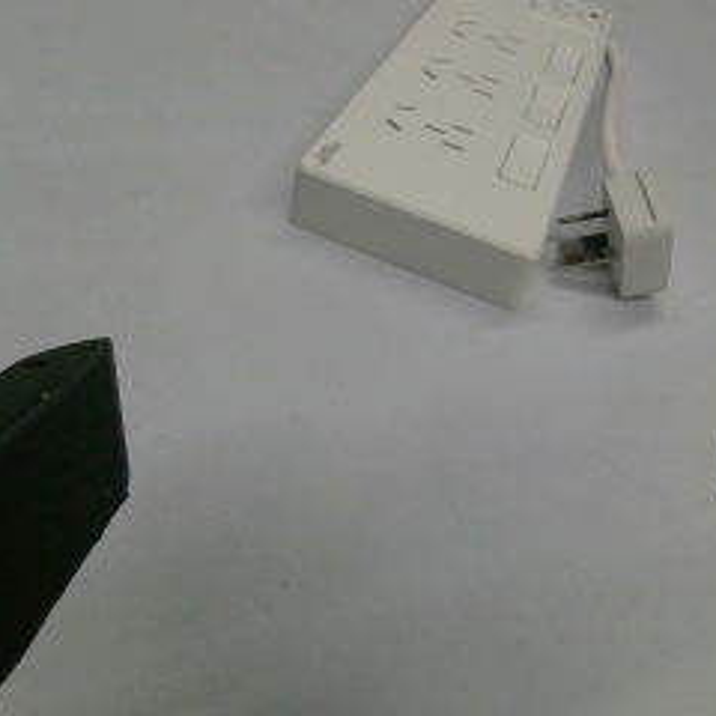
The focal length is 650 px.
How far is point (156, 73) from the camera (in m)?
0.276
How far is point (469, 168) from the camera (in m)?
0.231
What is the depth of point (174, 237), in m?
0.219
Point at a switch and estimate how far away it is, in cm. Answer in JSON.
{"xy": [526, 153], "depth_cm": 24.3}
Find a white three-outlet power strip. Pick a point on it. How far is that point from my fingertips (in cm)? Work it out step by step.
Where the fingertips would meet: pixel (442, 369), depth ≈ 11.2 cm
White three-outlet power strip: pixel (434, 168), depth ≈ 22.8 cm
Ahead = object depth − fingertip depth = 22.8 − 11.2 = 11.6 cm
Right of the fingertips ≈ 0.7 cm
Down from the fingertips ≈ -6.9 cm
Distance = √(ahead² + right² + down²) = √(11.6² + 0.7² + (-6.9)²) = 13.5 cm
